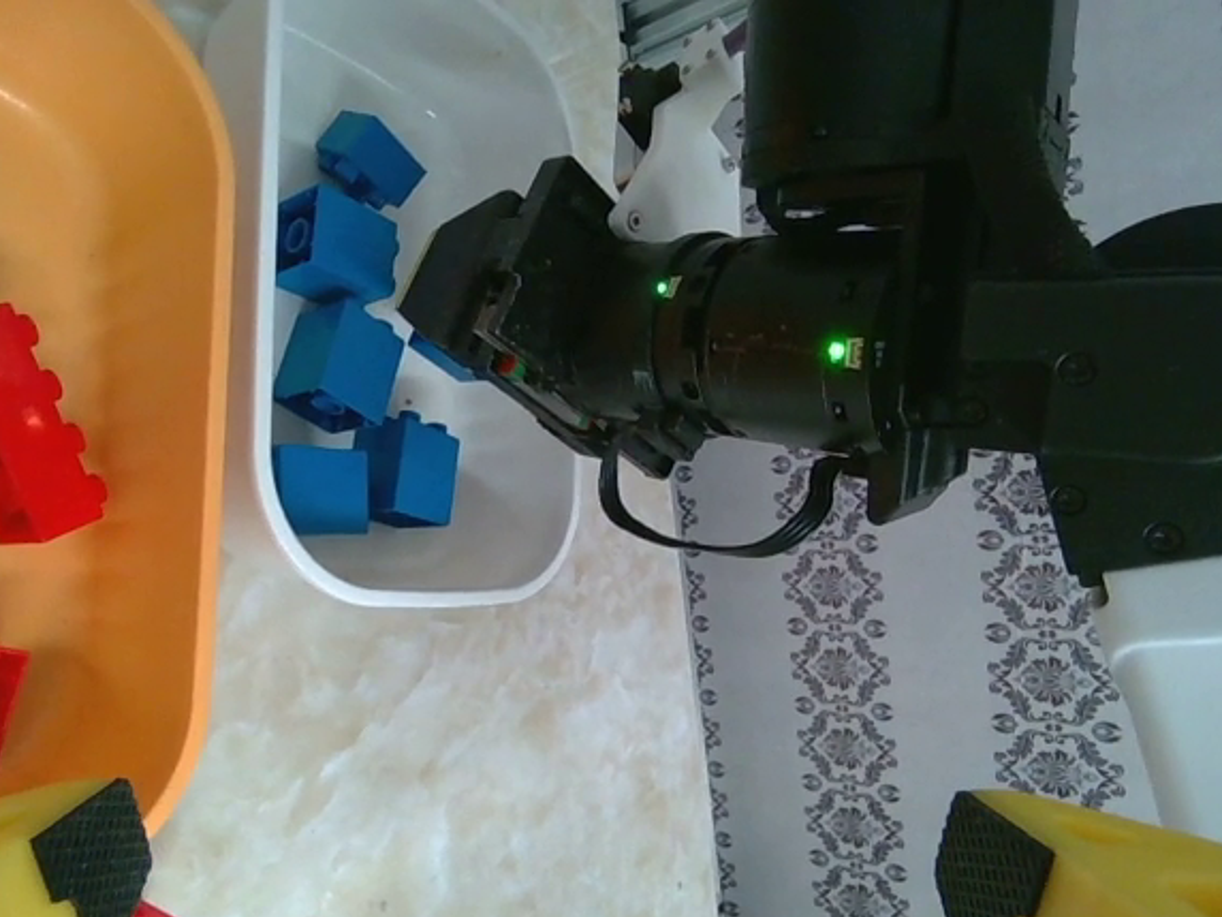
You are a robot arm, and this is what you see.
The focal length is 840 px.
Input: Which lies at a shorter distance from the camera: the red bricks at pixel [5, 417] or the blue brick at pixel [334, 353]?
Output: For the red bricks at pixel [5, 417] versus the blue brick at pixel [334, 353], closer to the camera is the red bricks.
Input: How wide does the hand have to open to take the blue brick at pixel [334, 353] (metres)?
Output: Measured across, the blue brick at pixel [334, 353] comes to 0.042 m.
Input: camera to the white tub distance pls
Give it in metres.
Output: From where the picture was taken, the white tub is about 0.299 m away.
